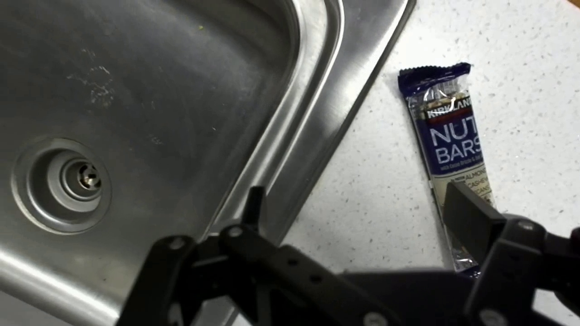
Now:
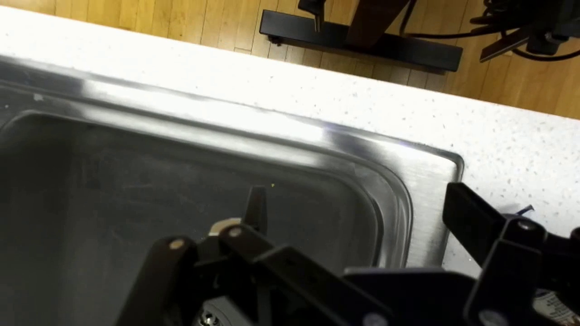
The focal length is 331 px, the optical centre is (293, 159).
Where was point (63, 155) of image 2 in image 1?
out of view
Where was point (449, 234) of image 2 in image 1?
[371, 90]
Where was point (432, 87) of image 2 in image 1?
hidden
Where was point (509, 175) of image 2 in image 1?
[459, 33]
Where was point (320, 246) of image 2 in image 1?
[235, 115]
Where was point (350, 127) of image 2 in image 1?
out of view
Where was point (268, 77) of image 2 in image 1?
out of view
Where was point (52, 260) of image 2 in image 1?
out of view
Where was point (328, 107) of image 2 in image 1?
out of view
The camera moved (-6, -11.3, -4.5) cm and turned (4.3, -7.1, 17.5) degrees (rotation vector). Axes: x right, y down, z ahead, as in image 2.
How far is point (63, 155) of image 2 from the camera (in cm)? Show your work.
In image 1: out of view, so can't triangulate
Depth ≈ 37.8 cm
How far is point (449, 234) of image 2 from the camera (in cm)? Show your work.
In image 1: (371, 90)
Lens distortion: small
With the camera's turn undone = (371, 90) rotated by (-4.3, 7.1, -17.5) degrees = (392, 87)
Shift in y = 87 - 234 = -147 px
Pixels from centre = 87 - 159 = -72 px
Depth = (focal length × move down - pixels from centre × move ahead) / shift = (331 × (-11.3) - (-72) × (-4.5)) / (-147) = (-3740.3 - 324) / (-147) = -4064.3 / (-147) = 27.6 cm
